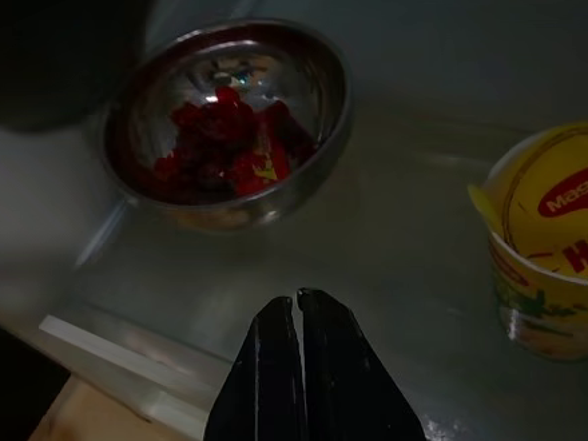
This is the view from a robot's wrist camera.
the shiny round steel bowl @ x=269, y=60 distance from viewpoint (cm) ... 39.1
true width of the shiny round steel bowl @ x=269, y=60 (cm) ... 16.9
